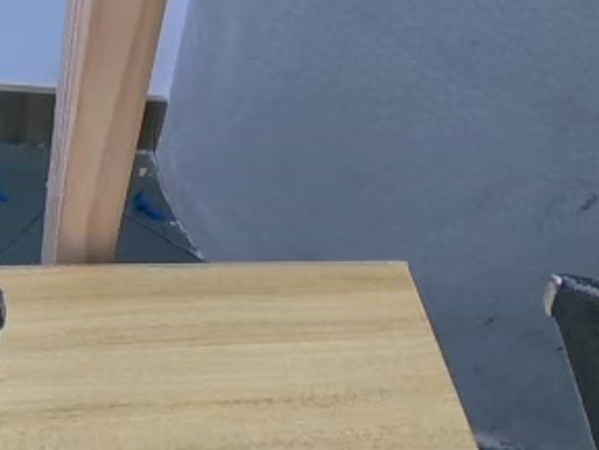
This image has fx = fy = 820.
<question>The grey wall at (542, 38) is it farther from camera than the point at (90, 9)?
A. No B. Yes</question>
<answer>B.</answer>
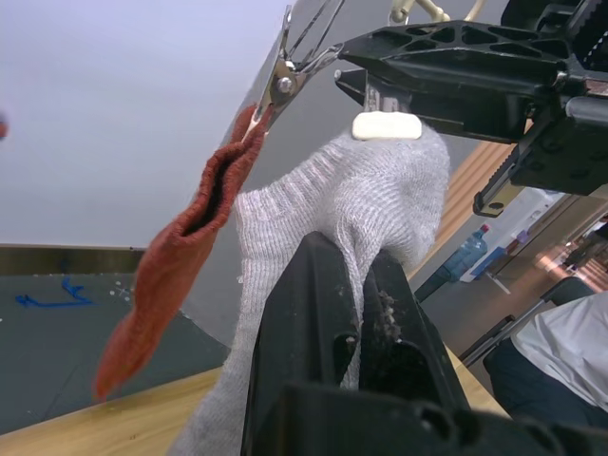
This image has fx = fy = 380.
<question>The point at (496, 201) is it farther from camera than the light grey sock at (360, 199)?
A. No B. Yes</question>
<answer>B.</answer>
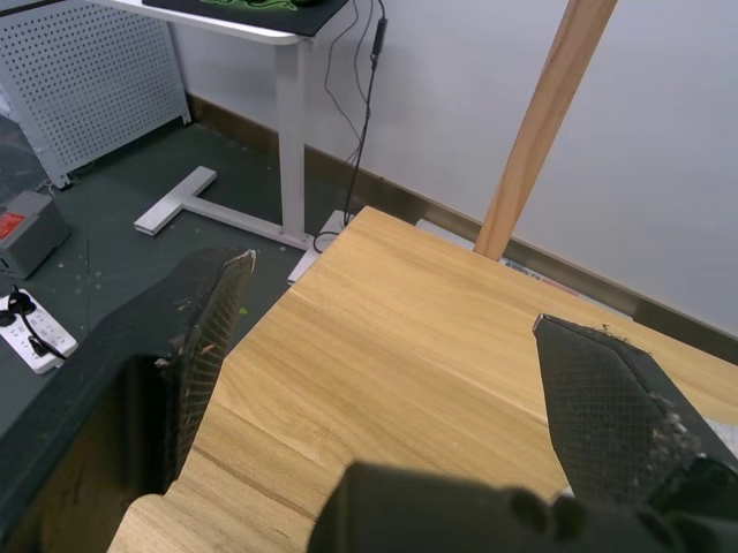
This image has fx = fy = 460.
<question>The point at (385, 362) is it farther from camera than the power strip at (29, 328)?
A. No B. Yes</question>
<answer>A.</answer>
